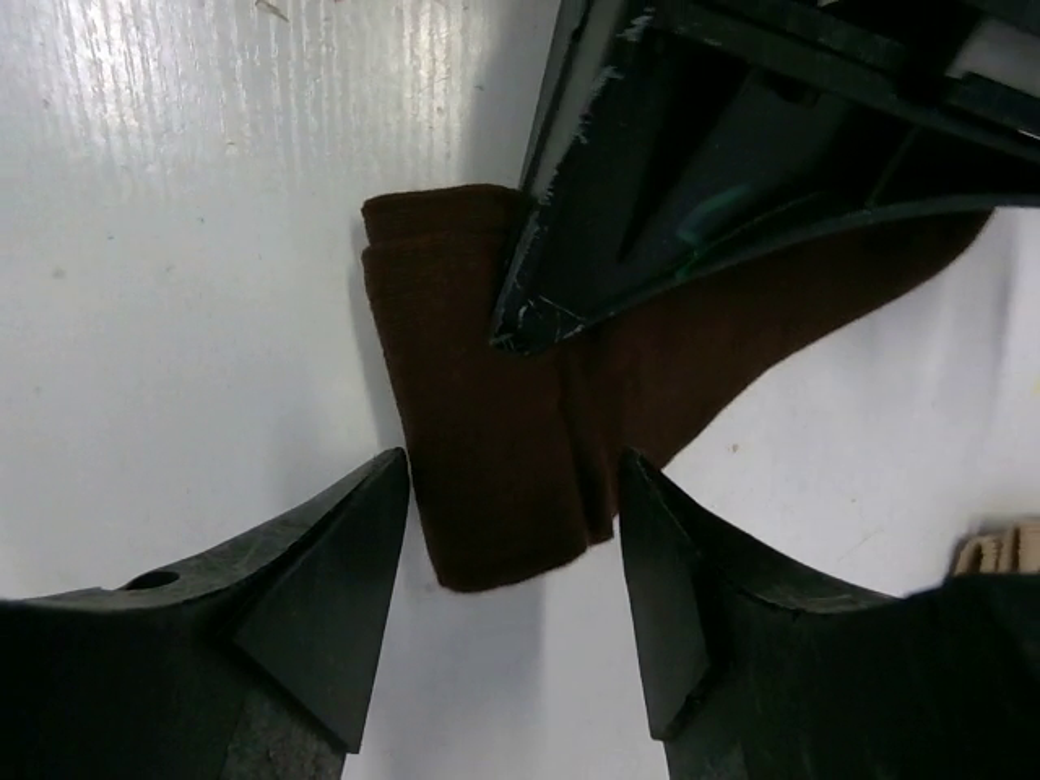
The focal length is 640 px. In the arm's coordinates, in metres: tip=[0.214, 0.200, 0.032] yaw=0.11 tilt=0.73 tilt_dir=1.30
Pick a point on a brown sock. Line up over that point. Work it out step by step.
Brown sock: at (514, 437)
Going straight down, the gripper lands at: (497, 450)
Offset right in the picture ≈ 0.004 m
Offset up in the picture ≈ 0.003 m
Picture right, in the arm's axes = (cos(yaw), sin(yaw)) = (cos(0.11), sin(0.11)) = (0.994, 0.110)
Picture up, in the arm's axes = (-sin(yaw), cos(yaw)) = (-0.110, 0.994)
Move = offset right × picture right + offset up × picture up = 0.004 × (0.994, 0.110) + 0.003 × (-0.110, 0.994) = (0.004, 0.003) m
Target = tip + move = (0.214, 0.200) + (0.004, 0.003) = (0.218, 0.203) m
Length of the move = √(0.004² + 0.003²) = 0.005 m
Lined up already (within 0.02 m)? 0.005 < 0.02, so yes
